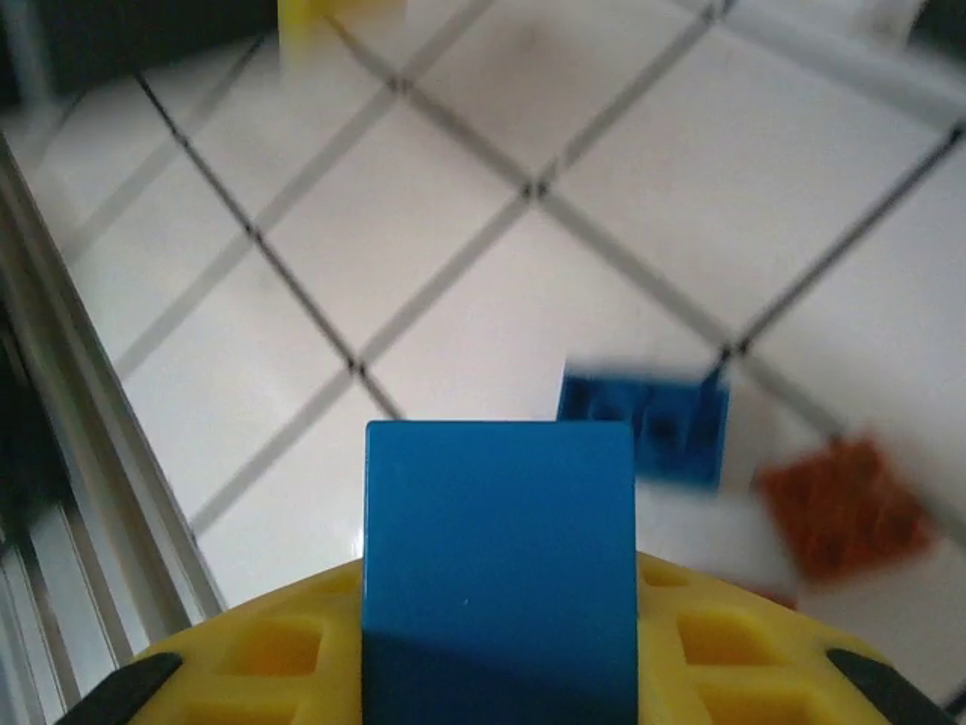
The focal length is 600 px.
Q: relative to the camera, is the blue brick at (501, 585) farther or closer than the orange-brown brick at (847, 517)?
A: closer
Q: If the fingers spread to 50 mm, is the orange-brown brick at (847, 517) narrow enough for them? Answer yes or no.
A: yes
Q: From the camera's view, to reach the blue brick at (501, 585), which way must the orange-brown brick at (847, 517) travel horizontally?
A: left
